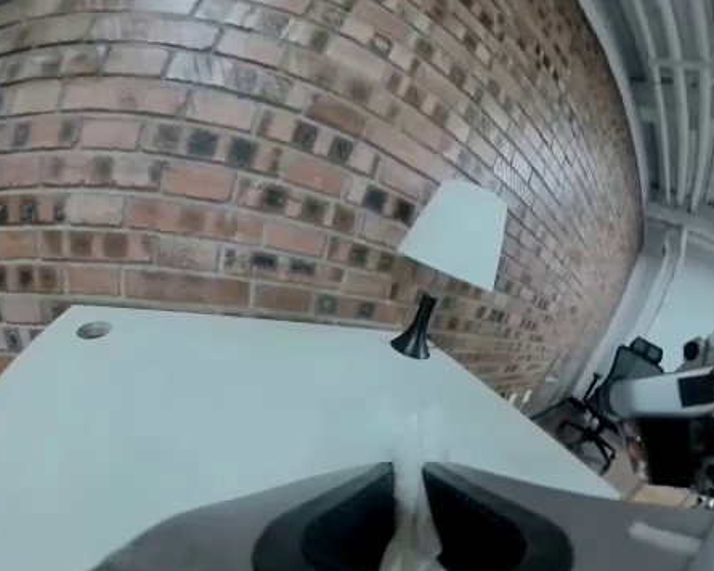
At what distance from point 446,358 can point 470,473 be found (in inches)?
20.30

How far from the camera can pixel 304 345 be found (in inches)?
16.67

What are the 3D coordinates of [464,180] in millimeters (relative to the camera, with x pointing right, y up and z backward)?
(264, 282, -584)

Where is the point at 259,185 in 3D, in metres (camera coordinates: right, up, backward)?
(-0.172, 0.179, -0.425)

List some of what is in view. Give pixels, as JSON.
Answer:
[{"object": "tissue", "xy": [416, 558]}, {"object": "brick wall", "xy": [231, 117]}]

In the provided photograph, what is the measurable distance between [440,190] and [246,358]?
1.490ft

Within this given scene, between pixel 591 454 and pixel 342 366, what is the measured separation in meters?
2.541

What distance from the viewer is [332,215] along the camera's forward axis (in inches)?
19.38

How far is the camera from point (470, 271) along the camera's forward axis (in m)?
0.406

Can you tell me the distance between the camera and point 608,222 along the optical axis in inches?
41.86

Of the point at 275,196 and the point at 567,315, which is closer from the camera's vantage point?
the point at 275,196

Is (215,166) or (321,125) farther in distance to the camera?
(321,125)

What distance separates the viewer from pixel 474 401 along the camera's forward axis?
0.372 m

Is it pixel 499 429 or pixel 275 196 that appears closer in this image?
pixel 499 429

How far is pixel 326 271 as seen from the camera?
1.705ft

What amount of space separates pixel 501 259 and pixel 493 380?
0.624 metres

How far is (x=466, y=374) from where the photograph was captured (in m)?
0.481

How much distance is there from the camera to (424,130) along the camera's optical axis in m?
0.506
